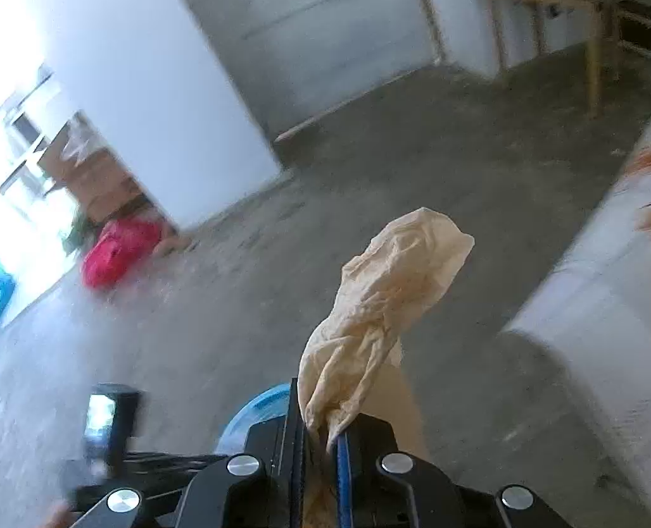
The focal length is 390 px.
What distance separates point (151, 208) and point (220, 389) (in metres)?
0.918

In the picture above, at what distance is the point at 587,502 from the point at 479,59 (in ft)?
4.720

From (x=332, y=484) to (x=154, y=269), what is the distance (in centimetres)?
122.2

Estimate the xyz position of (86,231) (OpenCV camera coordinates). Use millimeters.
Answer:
(-1031, -165, 1460)

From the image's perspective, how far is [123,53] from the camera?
2.689 feet

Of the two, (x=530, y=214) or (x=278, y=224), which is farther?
(x=278, y=224)

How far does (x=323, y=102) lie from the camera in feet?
4.688

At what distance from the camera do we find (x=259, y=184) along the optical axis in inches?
49.50

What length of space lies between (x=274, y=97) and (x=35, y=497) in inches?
61.29

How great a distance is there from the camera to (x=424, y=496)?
0.208ft

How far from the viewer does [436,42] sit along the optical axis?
138.5 cm

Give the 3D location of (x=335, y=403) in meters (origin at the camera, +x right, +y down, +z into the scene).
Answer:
(0.003, 0.036, 0.097)

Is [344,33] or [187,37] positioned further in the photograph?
[344,33]

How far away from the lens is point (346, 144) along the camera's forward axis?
49.07 inches

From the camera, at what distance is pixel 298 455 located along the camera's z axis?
0.081 metres

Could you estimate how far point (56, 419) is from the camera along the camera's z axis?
2.974ft

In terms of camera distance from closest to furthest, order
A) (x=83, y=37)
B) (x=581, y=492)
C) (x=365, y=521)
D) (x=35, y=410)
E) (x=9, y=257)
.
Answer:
(x=365, y=521) → (x=581, y=492) → (x=83, y=37) → (x=35, y=410) → (x=9, y=257)

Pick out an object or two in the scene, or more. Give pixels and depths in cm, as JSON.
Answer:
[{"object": "crumpled tan paper", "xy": [377, 321], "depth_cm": 10.6}]
